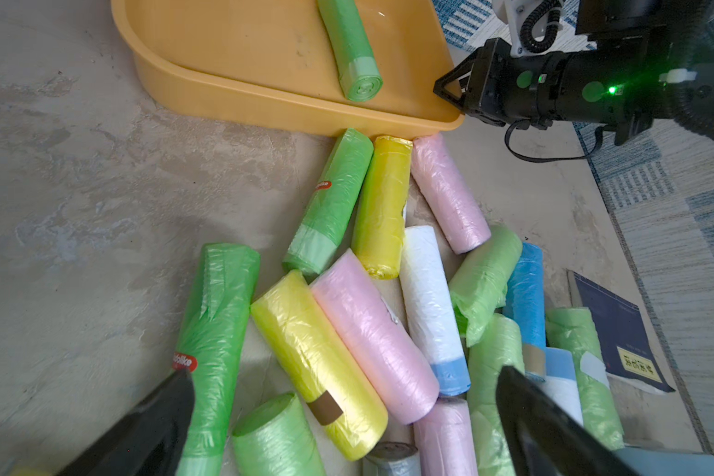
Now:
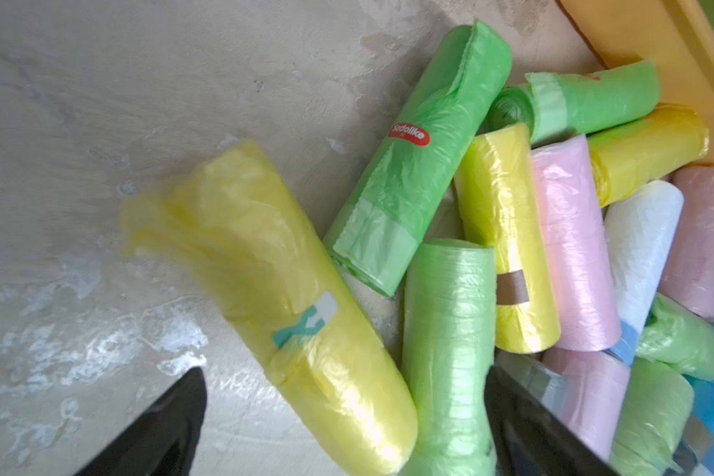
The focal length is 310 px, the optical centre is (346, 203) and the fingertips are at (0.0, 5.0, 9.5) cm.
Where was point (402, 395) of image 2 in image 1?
out of view
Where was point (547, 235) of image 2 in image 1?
[348, 341]
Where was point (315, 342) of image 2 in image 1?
out of view
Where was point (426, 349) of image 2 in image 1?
out of view
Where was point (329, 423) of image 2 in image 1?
out of view
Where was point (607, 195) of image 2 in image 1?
[385, 274]
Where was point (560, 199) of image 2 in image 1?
[345, 309]
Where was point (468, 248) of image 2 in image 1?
[269, 421]
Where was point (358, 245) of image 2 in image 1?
out of view
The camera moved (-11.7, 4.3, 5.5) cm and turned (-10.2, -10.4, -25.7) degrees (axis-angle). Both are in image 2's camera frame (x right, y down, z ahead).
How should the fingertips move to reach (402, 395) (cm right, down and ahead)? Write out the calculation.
Same point in image 1: out of view, so can't triangulate
Depth by eye ≈ 15.1 cm
Right of the camera ≈ 2.7 cm
Down from the camera ≈ 8.8 cm
From the fingertips = (right, down, depth) - fingertips = (2.7, 8.8, 15.1) - (0.0, 5.0, 9.5) = (2.7, 3.8, 5.6) cm
Is that point where the fingertips would close? no
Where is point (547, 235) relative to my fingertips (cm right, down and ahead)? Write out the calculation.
Same point in image 1: (348, 341)
Lens distortion: small
Without the rotation = (348, 341) rotated by (10.2, 10.4, 25.7) degrees = (356, 281)
Shift in x = 356 - 547 = -191 px
Pixels from centre = 356 - 346 = 10 px
Depth = (focal length · move right - pixels from centre · move ahead) / shift = (310 · (-11.7) - 10 · 5.5) / (-191) = (-3627 - 55) / (-191) = -3682 / (-191) = 19.3 cm
Right of the camera = (x - centre x) · depth / focal length = (547 - 346) · 19.3 / 310 = 12.5 cm
Down from the camera = (y - centre y) · depth / focal length = (235 - 203) · 19.3 / 310 = 2.0 cm
From the fingertips = (right, down, depth) - fingertips = (12.5, 2.0, 19.3) - (0.0, 5.0, 9.5) = (12.5, -3.0, 9.8) cm
Is that point where the fingertips would close? no
